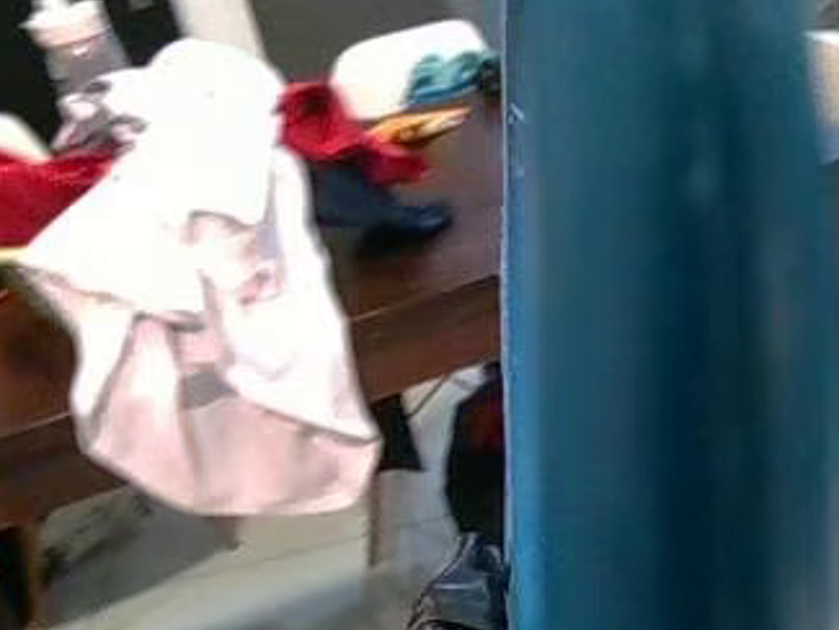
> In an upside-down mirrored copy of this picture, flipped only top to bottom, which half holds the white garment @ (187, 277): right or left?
Left.
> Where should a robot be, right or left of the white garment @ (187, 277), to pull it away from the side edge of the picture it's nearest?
Right.
